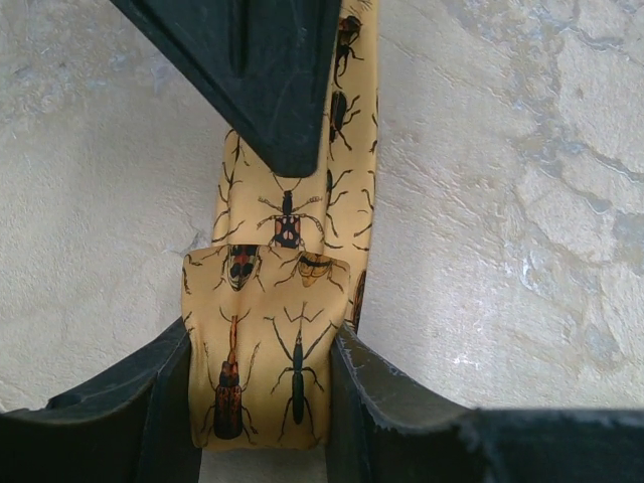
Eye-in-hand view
<question>Not the pixel distance, the real one: how far is pixel 329,172 from pixel 420,59 in m?</question>
<answer>Around 0.074m</answer>
<question>What's the distance from my viewpoint to pixel 420,59 in m?</question>
<answer>Around 0.192m</answer>
<question>Give me the range from the camera to pixel 407,334. Measure in m.</question>
<answer>Around 0.157m</answer>
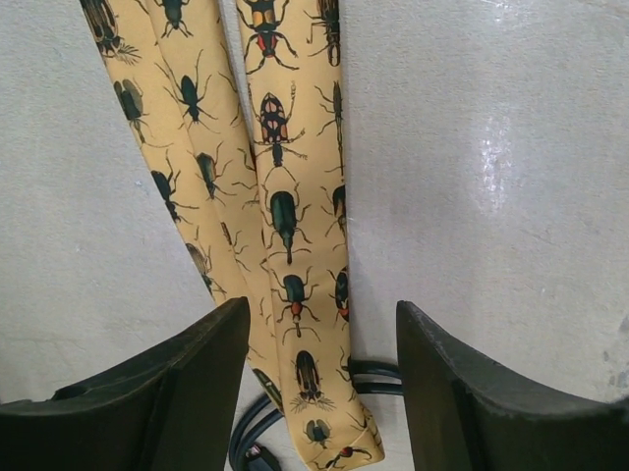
<question>Not the pixel distance, the real one: how far is pixel 161,73 from pixel 374,389 in m?</question>
<answer>Around 0.172m</answer>
<question>What's the distance from my viewpoint to pixel 161,73 in m?</question>
<answer>Around 0.157m</answer>
<question>Give me the range from the camera to pixel 78,267. Measure in m.</question>
<answer>Around 0.201m</answer>
